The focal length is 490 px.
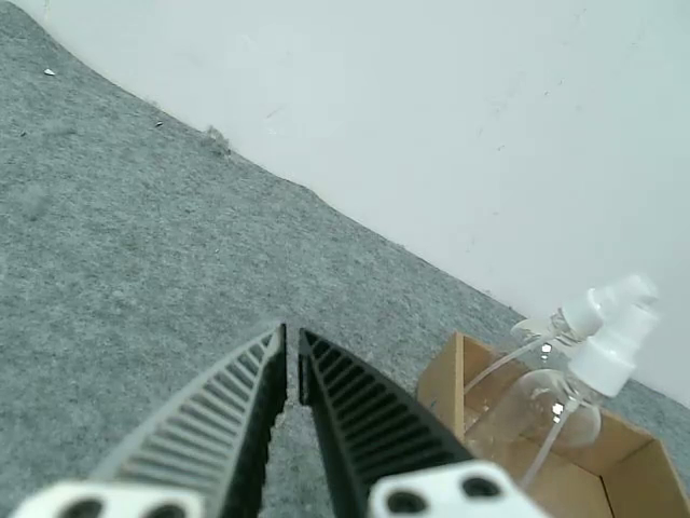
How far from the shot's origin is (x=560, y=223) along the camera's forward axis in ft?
1.33

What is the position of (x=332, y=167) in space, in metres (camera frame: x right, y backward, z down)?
(-0.002, -0.437, -0.080)

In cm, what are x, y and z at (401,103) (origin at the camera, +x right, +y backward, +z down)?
(5.3, -38.8, -12.2)

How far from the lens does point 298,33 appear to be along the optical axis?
0.38 metres

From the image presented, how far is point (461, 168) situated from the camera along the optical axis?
40.4 centimetres

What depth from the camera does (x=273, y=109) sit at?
1.374 feet

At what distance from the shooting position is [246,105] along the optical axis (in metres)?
0.42

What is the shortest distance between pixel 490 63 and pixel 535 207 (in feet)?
0.41

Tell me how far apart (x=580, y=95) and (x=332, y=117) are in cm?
18.7

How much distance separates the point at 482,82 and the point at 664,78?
11.9 cm

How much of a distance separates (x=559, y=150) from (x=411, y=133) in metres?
0.11

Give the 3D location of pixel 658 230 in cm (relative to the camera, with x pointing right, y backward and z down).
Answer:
(25.4, -38.5, -2.1)

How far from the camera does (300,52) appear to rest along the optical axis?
38.7cm

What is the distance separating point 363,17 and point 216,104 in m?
0.15

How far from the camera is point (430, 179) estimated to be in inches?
16.48

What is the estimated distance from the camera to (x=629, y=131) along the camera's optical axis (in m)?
0.35

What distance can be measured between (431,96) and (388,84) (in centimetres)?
3.5

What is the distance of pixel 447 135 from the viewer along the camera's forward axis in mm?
392
